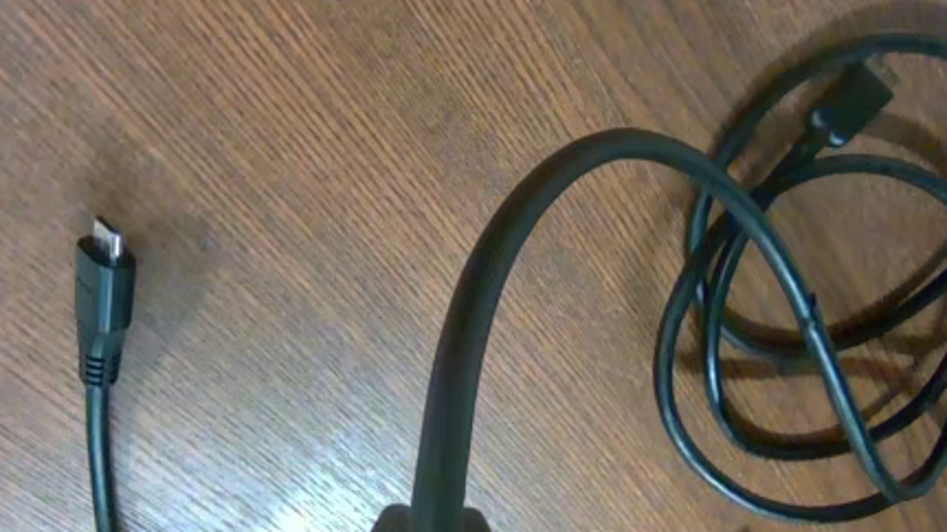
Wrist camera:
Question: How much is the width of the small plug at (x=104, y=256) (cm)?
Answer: 1.4cm.

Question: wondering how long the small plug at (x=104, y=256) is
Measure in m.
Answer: 0.042m.

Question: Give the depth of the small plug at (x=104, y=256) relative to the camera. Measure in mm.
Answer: 176mm.

